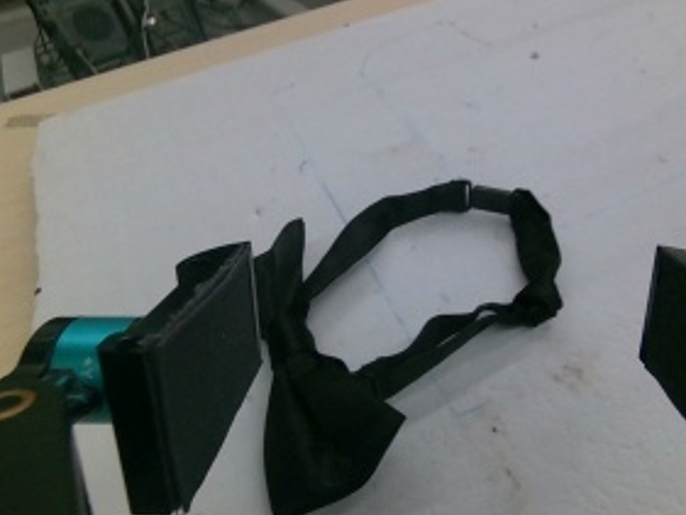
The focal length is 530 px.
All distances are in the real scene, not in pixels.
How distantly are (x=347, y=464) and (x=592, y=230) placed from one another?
0.444 feet

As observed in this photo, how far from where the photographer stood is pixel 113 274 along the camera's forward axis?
23.6cm

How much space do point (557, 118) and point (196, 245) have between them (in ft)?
0.603

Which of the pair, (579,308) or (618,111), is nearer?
(579,308)

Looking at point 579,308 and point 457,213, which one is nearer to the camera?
point 579,308

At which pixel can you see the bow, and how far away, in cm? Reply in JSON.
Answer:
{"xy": [321, 406], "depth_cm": 16.5}

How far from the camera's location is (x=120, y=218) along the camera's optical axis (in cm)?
25.8

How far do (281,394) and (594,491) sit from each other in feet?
0.328

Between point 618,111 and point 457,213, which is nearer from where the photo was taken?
point 457,213

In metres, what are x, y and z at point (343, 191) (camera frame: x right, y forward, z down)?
(0.001, 0.246, -0.030)

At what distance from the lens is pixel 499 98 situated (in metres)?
0.272

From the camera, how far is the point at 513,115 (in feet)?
0.857

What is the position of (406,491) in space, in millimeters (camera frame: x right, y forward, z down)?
(20, 161, 71)

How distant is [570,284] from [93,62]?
4.360 ft

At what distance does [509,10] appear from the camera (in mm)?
325

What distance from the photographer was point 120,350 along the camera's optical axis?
0.070 m

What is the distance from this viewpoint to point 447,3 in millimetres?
342

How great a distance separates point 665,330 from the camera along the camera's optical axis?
3.52 inches
